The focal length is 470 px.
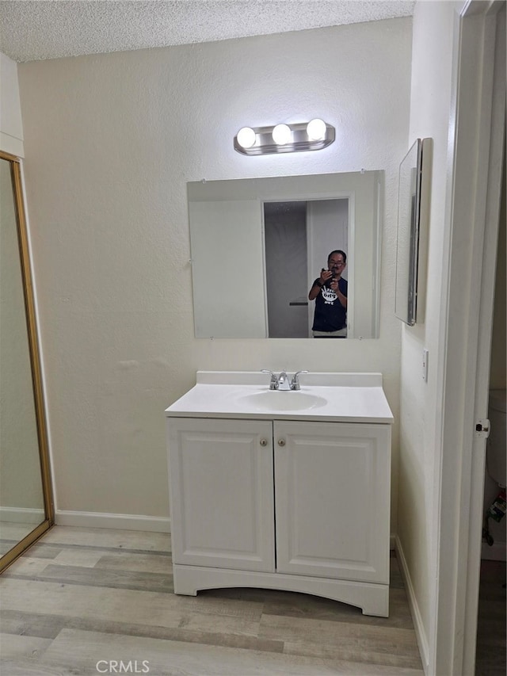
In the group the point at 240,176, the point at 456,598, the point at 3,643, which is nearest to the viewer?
the point at 456,598

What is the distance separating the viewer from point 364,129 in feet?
7.07

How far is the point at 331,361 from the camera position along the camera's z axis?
2348 mm

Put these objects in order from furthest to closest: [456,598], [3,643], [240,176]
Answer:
[240,176] → [3,643] → [456,598]

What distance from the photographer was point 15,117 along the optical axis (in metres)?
2.39

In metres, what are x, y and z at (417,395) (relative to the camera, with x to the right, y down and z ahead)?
(0.66, 0.23, 1.88)

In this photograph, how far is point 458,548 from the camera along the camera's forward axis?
4.71 feet

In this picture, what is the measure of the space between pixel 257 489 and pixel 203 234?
4.11 feet

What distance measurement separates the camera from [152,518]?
262 cm

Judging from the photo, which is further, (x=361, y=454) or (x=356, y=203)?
(x=356, y=203)

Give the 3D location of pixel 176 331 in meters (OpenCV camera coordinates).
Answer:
(-0.41, -0.03, 2.46)

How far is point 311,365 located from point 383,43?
1511 mm

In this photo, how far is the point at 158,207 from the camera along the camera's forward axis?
239 cm

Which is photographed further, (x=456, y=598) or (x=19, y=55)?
(x=19, y=55)

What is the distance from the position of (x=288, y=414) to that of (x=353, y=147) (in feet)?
4.20

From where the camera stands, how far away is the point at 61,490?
2707 millimetres

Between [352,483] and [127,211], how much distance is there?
1.71 meters

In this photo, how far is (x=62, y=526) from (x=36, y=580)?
49 centimetres

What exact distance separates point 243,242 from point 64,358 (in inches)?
46.8

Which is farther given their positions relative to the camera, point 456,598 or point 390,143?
point 390,143

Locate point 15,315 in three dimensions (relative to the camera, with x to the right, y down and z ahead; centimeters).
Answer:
(-125, -12, 245)

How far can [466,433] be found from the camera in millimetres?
1385

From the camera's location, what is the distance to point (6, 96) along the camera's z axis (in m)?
2.33
